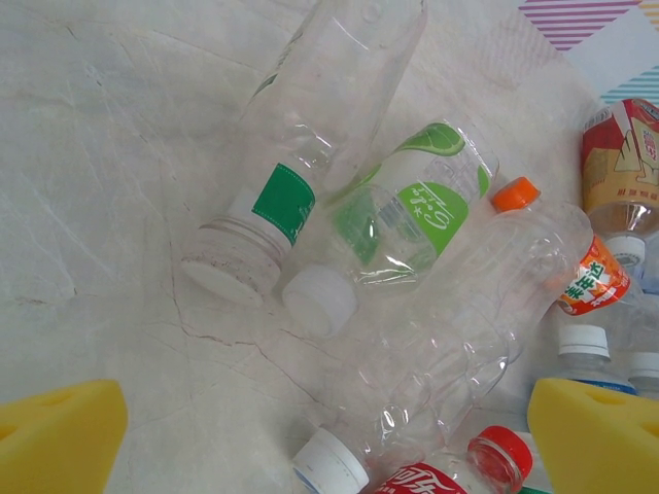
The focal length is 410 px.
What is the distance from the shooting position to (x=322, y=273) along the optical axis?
184 millimetres

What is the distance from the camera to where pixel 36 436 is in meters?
0.065

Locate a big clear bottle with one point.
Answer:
[463, 320]

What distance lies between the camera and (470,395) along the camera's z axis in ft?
0.664

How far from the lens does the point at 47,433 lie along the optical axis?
68mm

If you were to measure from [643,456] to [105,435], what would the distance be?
9.9 cm

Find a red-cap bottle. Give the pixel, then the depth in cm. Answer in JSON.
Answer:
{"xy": [494, 457], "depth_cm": 22.0}

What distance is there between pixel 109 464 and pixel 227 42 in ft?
0.741

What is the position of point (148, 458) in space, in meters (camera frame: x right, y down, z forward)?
(-0.072, 0.086, 0.164)

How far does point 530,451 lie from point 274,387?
0.531ft

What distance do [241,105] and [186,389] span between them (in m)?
0.155

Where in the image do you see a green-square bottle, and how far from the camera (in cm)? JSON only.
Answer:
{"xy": [300, 154], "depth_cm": 18.0}

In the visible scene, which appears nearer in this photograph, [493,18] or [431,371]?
[431,371]

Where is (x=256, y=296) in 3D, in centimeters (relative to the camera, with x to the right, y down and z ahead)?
(-2.8, 2.0, 16.8)

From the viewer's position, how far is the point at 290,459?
19.4 centimetres

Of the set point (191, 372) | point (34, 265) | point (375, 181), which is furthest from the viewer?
point (375, 181)

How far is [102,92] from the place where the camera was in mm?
192

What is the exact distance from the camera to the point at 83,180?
0.585 ft

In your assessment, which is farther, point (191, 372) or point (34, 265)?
point (191, 372)

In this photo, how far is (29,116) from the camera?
17.3 centimetres

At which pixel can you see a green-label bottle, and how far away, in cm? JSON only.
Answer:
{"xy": [422, 201], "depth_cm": 20.5}
